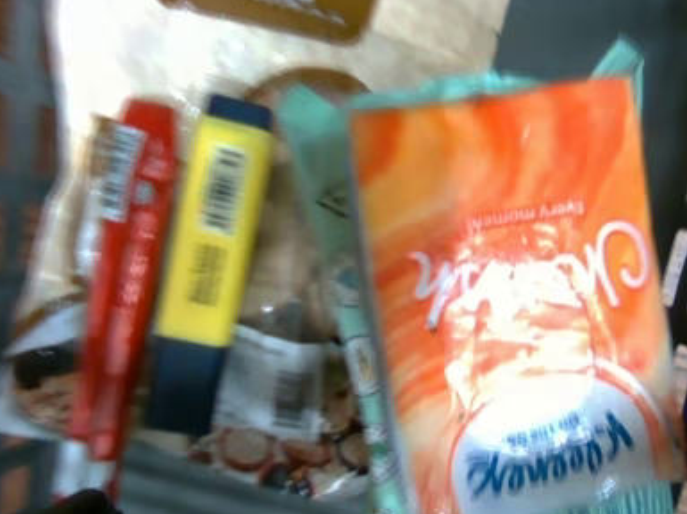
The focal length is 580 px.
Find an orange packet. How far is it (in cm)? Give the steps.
Position in the image: (525, 359)
Opposite edges: (487, 97), (546, 513)
Size in pixels = √((546 − 487)² + (513 − 97)²) = 420 px
True size ≈ 7.5 cm
Distance from the camera = focal length × true size / size in pixels = 580 × 7.5 / 420 = 10.4 cm
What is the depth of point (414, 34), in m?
0.19
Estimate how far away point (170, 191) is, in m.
0.19
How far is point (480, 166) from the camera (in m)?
0.10
